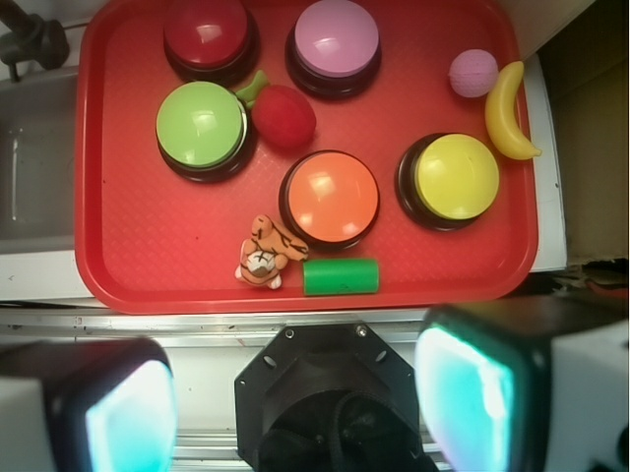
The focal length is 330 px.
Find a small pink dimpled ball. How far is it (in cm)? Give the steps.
Location: (473, 73)
Endpoints: (449, 73), (497, 73)
Size in the image = 497 − 449 = 48 px
Actual size ≈ 4.1 cm
Depth = focal length × actual size ÷ size in the image = 330 × 4.1 ÷ 48 = 28.2 cm
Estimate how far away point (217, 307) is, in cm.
27.8
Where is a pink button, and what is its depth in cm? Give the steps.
Location: (337, 40)
Endpoints: (294, 40), (378, 40)
Size in the image = 378 − 294 = 84 px
Actual size ≈ 7.2 cm
Depth = focal length × actual size ÷ size in the image = 330 × 7.2 ÷ 84 = 28.3 cm
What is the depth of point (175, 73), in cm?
29.3
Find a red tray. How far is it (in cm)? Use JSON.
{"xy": [127, 256], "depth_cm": 28.9}
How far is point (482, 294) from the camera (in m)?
0.28
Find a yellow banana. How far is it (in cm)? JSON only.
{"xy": [508, 110], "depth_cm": 27.3}
